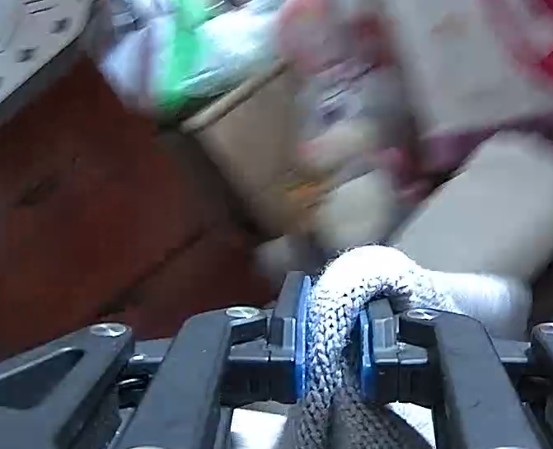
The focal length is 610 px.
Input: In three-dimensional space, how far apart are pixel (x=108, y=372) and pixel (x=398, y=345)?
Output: Roughly 0.048 meters.
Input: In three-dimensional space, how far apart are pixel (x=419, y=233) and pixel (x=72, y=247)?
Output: Roughly 0.459 meters.
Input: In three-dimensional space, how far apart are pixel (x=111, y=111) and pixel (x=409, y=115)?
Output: Roughly 0.438 meters.
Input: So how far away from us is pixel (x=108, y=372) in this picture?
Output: Roughly 0.081 meters.
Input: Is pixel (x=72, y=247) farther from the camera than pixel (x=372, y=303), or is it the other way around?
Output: Pixel (x=72, y=247).
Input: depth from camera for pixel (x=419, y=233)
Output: Roughly 0.637 meters.
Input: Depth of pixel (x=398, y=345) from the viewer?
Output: Roughly 0.100 meters.
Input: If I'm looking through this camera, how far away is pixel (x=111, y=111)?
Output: Roughly 0.782 meters.
